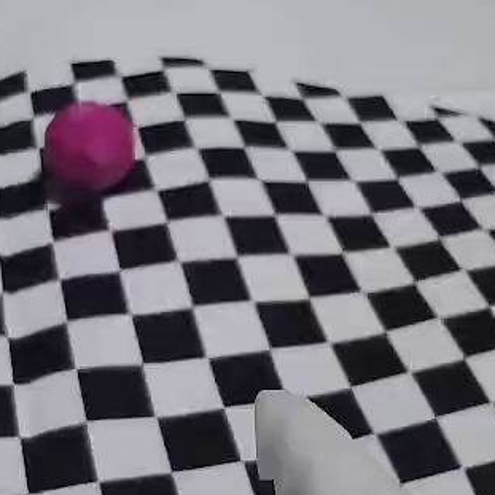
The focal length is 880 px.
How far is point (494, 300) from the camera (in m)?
0.286
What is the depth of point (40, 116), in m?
0.357
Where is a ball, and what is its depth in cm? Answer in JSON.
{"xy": [89, 139], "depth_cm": 29.9}
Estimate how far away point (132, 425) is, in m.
0.243
